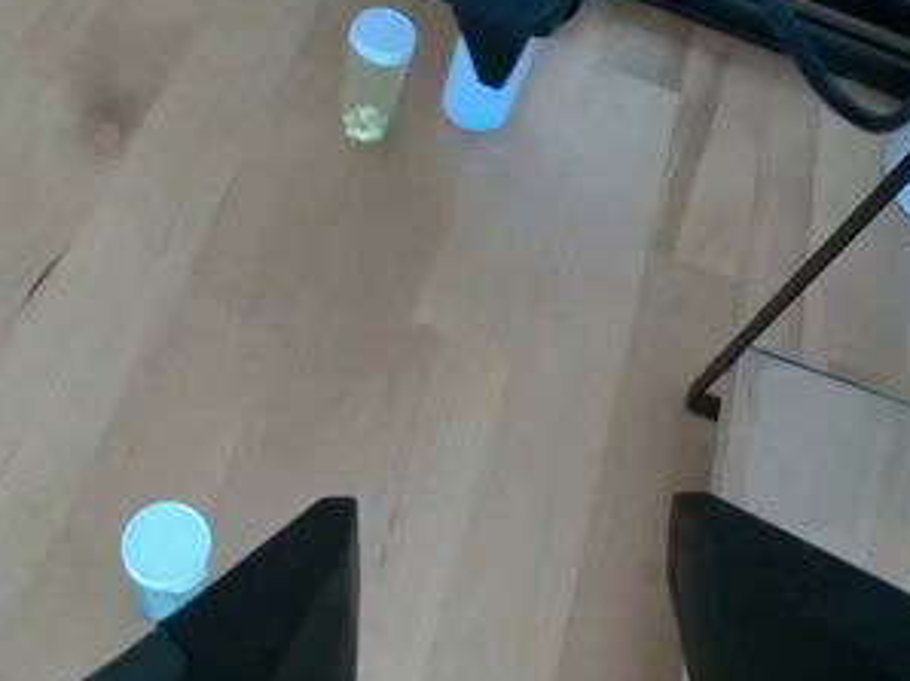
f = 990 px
(1) Which way must the camera pan, left or right, for the cap at (169, 535) to leave the frame without ever passing the middle?
Solution: Right.
(2) Would you be wrong to say the cap at (169, 535) is in neither the centre nor the left of the picture?
Solution: Yes.
